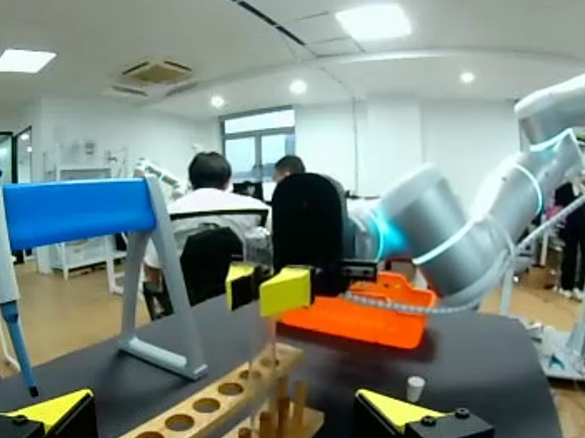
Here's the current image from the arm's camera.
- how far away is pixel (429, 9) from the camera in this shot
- 2.59 metres, roughly.
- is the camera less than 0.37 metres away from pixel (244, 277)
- Yes.
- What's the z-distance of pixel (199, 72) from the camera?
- Approximately 4.20 metres.
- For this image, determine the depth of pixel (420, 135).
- Pixel (420, 135) sits about 4.95 metres away.
